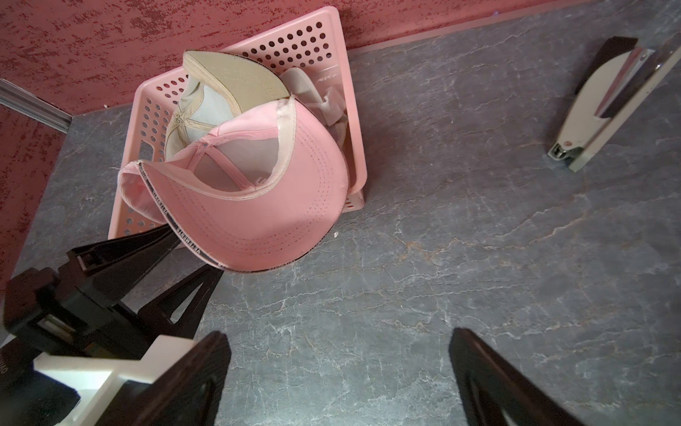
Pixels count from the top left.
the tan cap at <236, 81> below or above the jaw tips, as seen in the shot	above
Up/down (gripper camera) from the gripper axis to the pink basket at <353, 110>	up
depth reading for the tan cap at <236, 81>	31.9 cm
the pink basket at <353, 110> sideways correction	1.7 cm to the right
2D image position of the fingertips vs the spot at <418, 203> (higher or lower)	lower
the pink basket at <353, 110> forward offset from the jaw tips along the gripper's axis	22.0 cm
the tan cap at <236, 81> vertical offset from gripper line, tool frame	8.7 cm up
